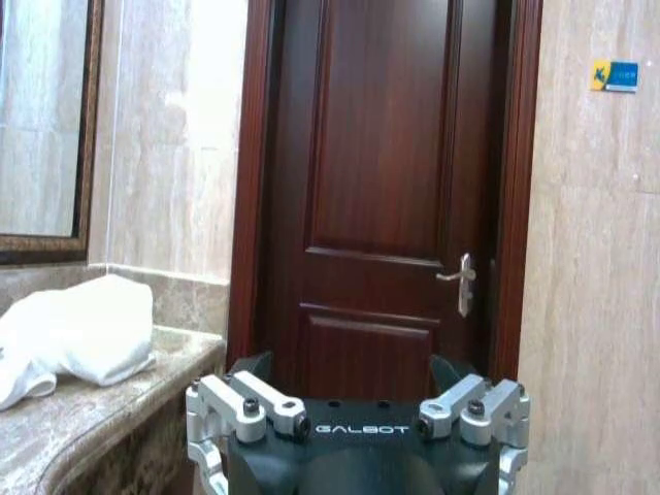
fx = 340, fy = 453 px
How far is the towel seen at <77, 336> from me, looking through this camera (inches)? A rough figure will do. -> 23
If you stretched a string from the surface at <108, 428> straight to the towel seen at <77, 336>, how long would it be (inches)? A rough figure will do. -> 6
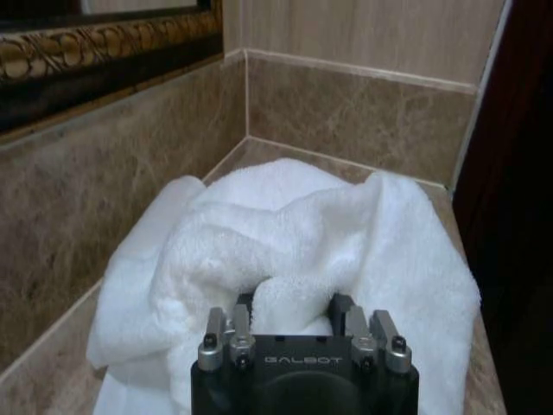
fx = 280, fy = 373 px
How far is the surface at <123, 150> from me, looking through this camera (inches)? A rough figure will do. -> 10
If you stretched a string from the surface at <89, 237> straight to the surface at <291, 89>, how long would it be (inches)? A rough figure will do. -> 13
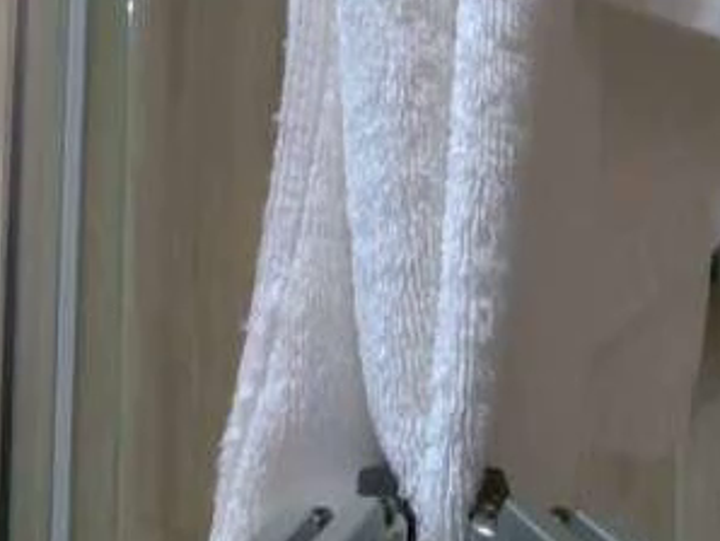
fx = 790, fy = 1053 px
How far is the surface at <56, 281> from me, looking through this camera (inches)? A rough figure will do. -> 17
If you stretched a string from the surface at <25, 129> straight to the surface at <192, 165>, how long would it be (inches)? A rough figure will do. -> 16
